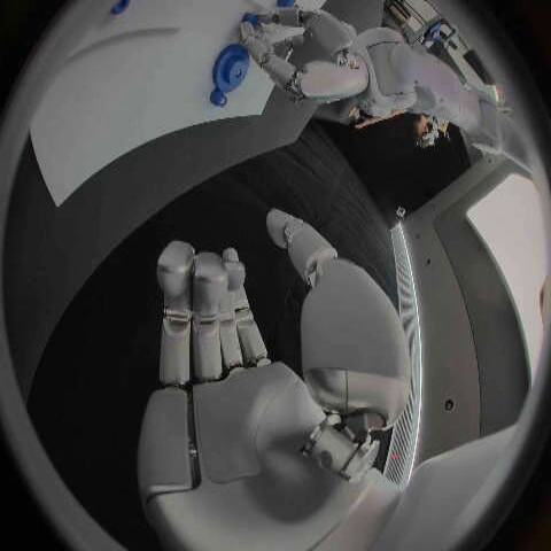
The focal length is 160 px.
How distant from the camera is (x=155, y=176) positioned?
7.42 inches

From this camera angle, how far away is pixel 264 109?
0.30m

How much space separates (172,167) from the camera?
0.21m

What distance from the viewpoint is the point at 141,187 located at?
0.577 feet

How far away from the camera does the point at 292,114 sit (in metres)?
0.42

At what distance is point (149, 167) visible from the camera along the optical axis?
6.53 inches

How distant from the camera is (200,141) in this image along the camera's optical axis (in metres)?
0.22

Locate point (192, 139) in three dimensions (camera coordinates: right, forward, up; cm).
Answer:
(-13.3, 20.3, 18.4)

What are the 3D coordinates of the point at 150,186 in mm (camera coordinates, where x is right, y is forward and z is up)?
(-197, 193, 116)

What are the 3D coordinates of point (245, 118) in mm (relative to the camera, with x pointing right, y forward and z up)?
(-57, 274, 278)

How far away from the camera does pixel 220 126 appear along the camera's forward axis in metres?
0.24

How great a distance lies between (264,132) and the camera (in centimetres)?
39.3
